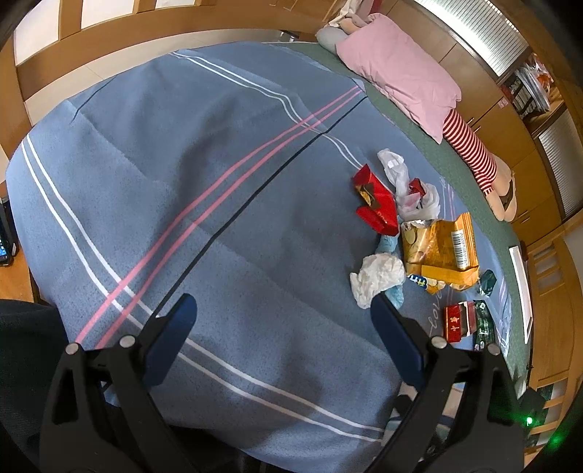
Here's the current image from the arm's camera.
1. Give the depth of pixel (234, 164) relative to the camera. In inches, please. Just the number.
8.7
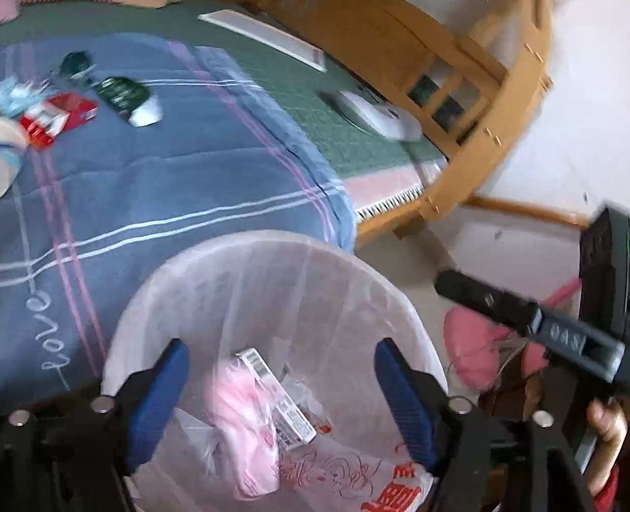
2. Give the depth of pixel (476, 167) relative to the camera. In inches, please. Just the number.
26.7
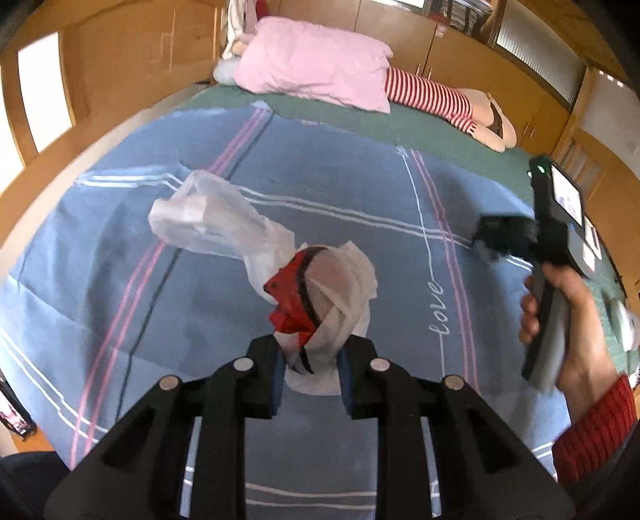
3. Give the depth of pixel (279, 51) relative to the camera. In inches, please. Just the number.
22.1
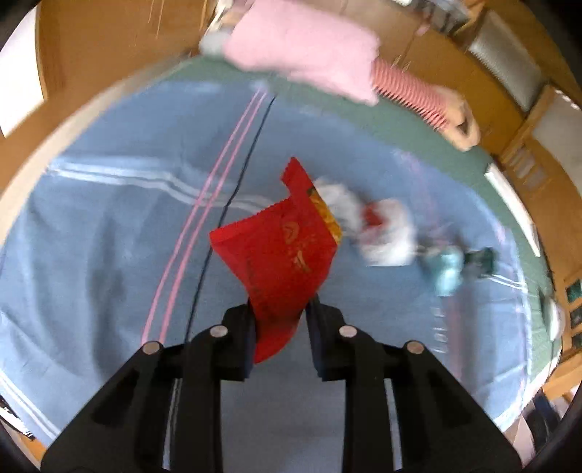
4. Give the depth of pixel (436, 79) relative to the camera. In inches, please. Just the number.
31.3
